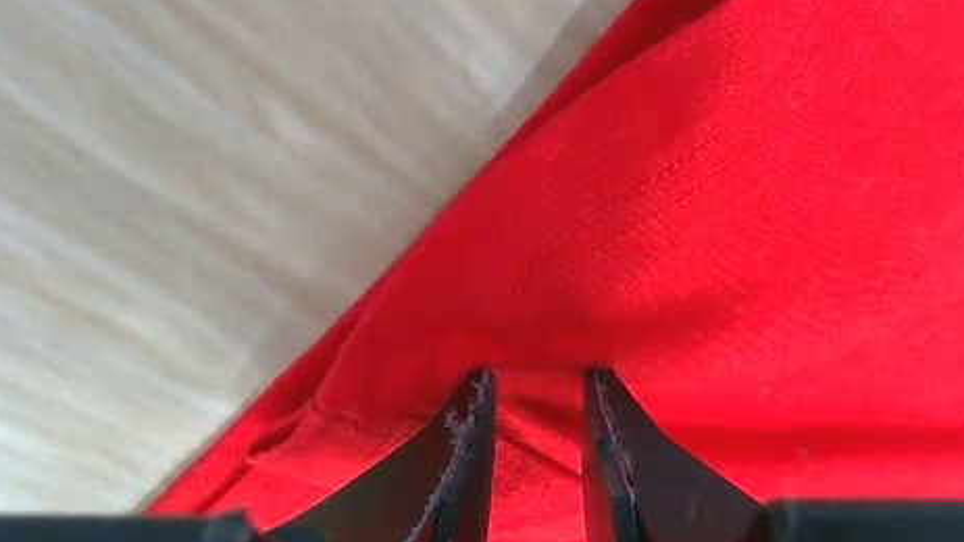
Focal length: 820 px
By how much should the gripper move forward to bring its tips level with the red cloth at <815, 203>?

~2.7 centimetres

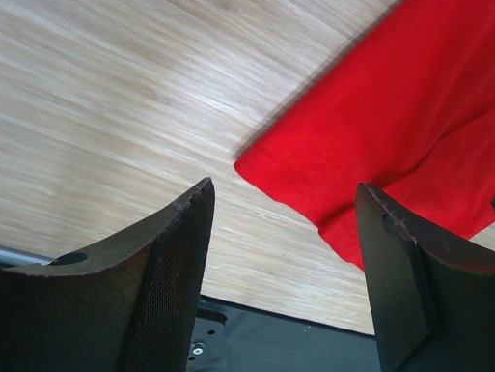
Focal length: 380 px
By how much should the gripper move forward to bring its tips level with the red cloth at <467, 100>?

~11.3 centimetres

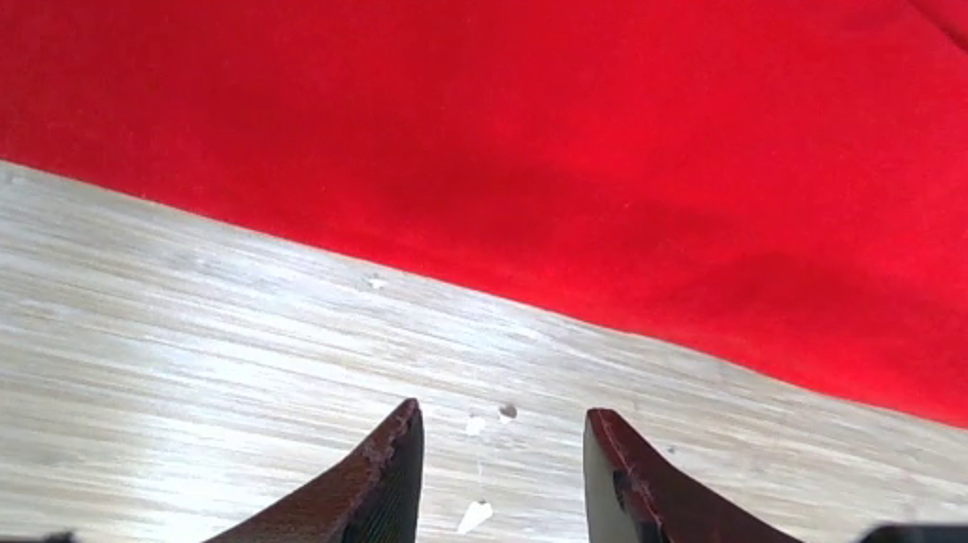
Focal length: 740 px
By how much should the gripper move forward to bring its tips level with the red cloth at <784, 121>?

~8.4 centimetres

